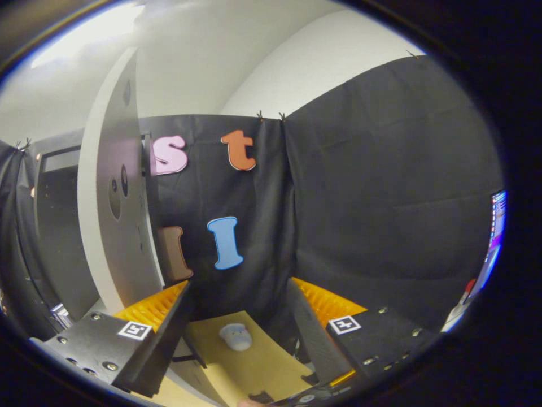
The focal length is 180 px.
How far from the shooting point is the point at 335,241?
884mm

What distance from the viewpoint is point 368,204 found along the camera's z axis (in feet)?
2.51

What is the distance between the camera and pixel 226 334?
23.24 inches

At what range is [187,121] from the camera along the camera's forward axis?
0.89 meters

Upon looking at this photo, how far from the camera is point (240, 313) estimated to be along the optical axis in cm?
89.4

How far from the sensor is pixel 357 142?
2.543 feet

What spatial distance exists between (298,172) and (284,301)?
888 millimetres

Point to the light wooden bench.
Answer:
(263, 367)

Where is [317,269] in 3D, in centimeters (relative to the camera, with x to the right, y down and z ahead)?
(27.0, 41.2, 94.5)

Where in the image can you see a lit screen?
[496,226]

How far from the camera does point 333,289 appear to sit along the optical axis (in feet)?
2.85

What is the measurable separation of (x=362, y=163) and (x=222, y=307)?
3.615 feet

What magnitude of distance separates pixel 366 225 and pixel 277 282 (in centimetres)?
60.9

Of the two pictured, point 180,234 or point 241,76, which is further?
point 241,76

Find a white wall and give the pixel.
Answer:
[314,63]

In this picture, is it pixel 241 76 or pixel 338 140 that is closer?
pixel 338 140

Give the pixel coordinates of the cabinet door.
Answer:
[114, 203]

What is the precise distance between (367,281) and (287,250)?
1.610 feet

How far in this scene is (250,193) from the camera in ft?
3.27

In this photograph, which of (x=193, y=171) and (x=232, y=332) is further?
(x=193, y=171)

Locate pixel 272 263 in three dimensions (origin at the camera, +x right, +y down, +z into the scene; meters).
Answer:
(0.020, 0.379, 0.986)
